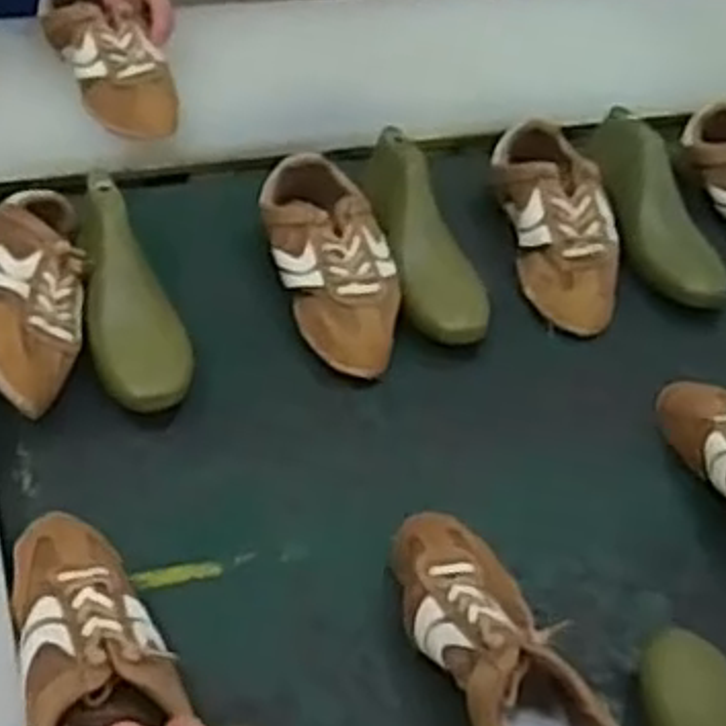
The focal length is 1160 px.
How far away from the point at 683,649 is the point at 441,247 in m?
0.384

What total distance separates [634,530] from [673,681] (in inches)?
5.53

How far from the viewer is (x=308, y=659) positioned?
2.408ft

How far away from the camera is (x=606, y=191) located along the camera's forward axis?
1.072m

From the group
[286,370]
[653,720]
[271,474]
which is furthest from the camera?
[286,370]

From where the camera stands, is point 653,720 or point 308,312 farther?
point 308,312

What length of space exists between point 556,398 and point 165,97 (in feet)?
1.461

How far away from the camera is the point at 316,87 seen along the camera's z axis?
1089 mm

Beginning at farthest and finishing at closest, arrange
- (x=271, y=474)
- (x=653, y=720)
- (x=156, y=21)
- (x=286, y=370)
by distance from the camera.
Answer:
1. (x=156, y=21)
2. (x=286, y=370)
3. (x=271, y=474)
4. (x=653, y=720)

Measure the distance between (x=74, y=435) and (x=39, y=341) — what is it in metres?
0.077

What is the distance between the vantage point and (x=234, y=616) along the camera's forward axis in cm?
75.1

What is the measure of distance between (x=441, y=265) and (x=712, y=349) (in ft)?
0.795

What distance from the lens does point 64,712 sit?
2.046 feet

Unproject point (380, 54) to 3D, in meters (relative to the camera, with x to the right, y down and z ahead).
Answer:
(0.015, -0.299, 1.134)

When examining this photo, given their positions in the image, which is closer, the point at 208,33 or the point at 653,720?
the point at 653,720

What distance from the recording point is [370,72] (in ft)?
3.648

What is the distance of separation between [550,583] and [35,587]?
1.157ft

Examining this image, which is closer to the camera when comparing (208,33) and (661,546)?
(661,546)

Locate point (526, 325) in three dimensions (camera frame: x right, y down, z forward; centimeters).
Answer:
(13.8, -3.2, 101.7)

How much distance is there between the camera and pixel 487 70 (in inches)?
44.88

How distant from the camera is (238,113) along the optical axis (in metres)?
1.063

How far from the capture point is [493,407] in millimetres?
924

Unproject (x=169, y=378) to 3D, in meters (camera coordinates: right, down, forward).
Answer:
(-0.145, 0.012, 0.855)
